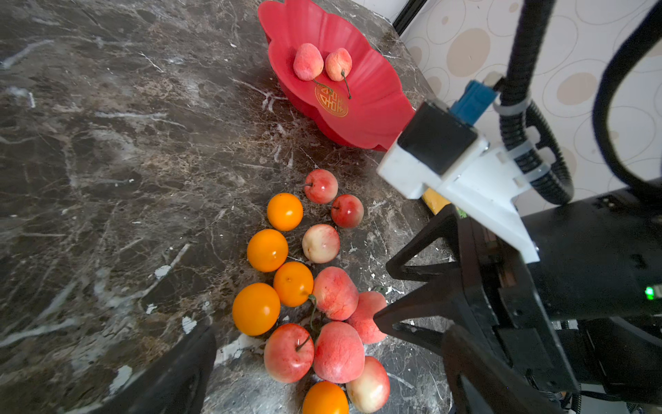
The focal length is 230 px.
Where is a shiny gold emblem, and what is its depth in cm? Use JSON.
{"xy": [329, 99], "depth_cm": 35.3}
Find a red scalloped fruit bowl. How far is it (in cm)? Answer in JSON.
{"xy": [364, 121], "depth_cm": 37.7}
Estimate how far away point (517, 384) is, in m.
0.064
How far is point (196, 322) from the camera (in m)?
0.163
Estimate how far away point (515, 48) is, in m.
0.096
